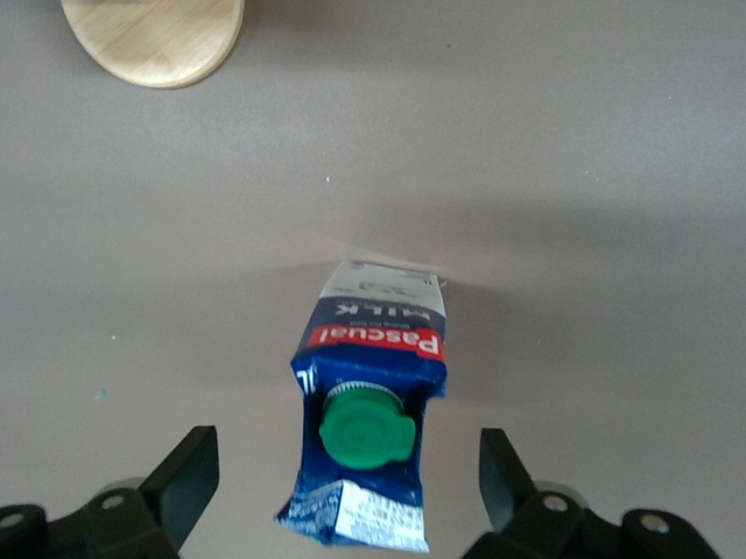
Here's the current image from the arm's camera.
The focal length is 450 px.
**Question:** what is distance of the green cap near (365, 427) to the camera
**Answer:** roughly 16.7 cm

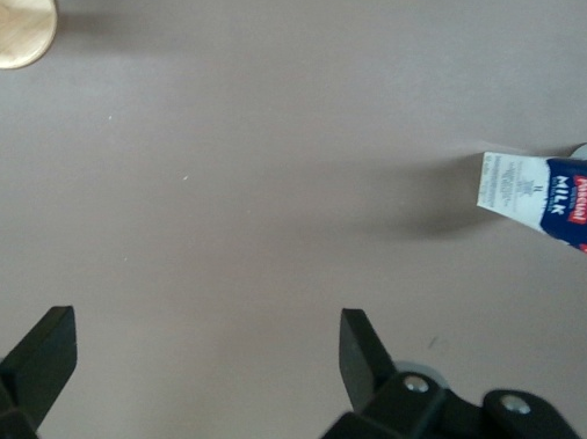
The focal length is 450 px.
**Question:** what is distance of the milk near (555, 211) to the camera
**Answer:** roughly 45.2 cm

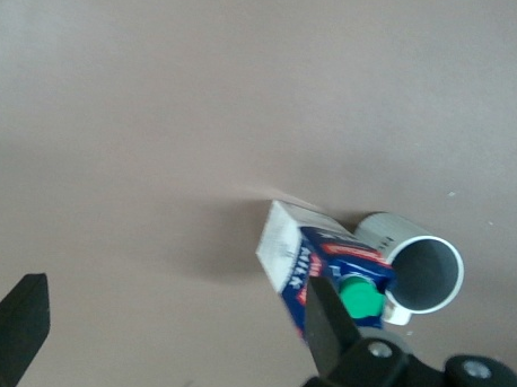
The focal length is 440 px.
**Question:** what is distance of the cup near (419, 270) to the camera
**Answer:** roughly 49.9 cm

